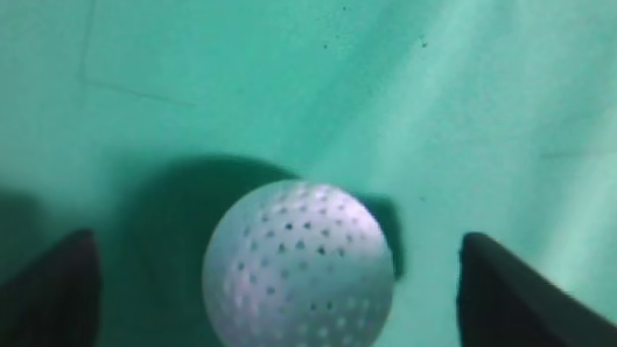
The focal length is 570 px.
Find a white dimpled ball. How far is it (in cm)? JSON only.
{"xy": [298, 262], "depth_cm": 11.2}
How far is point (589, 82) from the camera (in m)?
0.14
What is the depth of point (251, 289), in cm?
11.3
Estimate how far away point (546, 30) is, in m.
0.14
